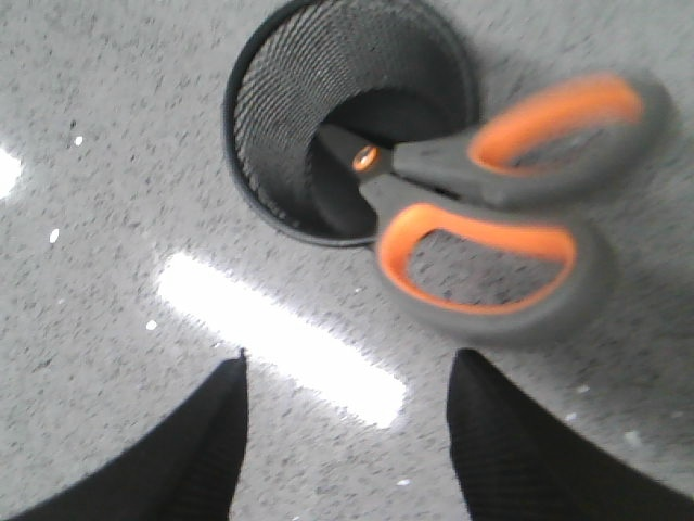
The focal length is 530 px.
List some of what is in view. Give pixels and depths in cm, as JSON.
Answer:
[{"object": "scissors", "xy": [489, 234], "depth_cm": 17.1}]

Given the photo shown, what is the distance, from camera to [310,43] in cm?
22.2

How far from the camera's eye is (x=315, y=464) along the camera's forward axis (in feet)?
0.901

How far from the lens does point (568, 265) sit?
5.82 inches

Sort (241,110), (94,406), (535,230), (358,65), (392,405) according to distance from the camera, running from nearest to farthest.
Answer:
(535,230) < (241,110) < (358,65) < (392,405) < (94,406)

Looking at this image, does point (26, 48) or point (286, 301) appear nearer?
point (286, 301)

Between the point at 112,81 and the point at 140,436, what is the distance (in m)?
0.201

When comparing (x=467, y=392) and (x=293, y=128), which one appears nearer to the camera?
(x=467, y=392)

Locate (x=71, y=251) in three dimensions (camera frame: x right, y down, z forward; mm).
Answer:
(-161, 1, 307)

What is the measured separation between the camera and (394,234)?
7.36 inches

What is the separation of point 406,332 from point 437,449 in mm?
59

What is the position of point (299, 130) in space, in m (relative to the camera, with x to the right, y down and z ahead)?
(-0.025, -0.057, 0.257)

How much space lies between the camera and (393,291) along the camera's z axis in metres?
0.187

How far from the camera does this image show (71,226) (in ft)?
1.012

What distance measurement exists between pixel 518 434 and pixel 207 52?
0.921ft

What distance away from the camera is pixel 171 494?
0.067 metres

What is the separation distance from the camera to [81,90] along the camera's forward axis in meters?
0.313

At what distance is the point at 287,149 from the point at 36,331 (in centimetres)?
18.6
